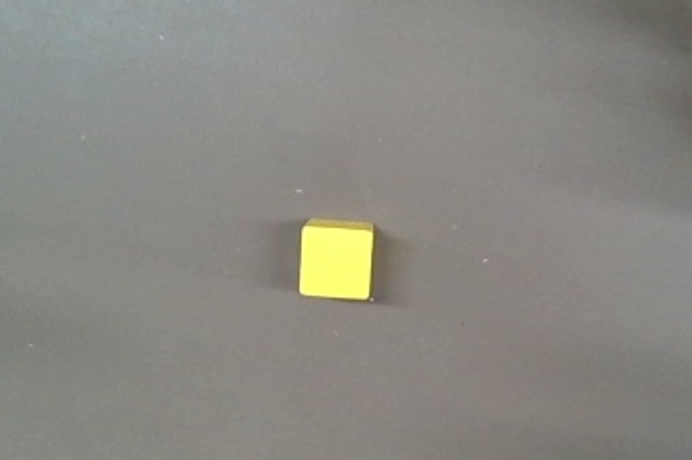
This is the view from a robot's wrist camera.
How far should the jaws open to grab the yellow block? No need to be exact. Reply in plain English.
Side to side, the width of the yellow block is about 5 cm.

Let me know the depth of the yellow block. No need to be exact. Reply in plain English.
The depth of the yellow block is 52 cm.

